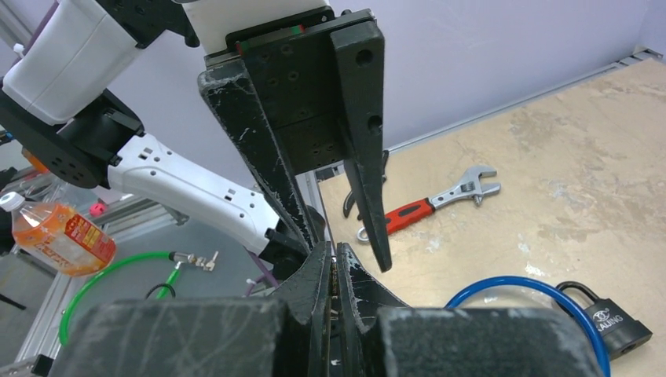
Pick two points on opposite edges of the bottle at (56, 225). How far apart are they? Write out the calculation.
True span: about 10.8 cm
Endpoints: (38, 258), (69, 205)
Apparent span = sqrt((69 - 38)^2 + (258 - 205)^2) = 61 px
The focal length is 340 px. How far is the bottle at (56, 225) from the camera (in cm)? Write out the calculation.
Distance from the camera = focal length * true span / apparent span = 340 * 10.8 / 61 = 60.2 cm
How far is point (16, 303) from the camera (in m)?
1.966
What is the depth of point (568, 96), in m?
0.656
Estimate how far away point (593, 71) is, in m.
0.717
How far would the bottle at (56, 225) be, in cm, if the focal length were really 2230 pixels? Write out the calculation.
Distance from the camera = focal length * true span / apparent span = 2230 * 10.8 / 61 = 394.8 cm
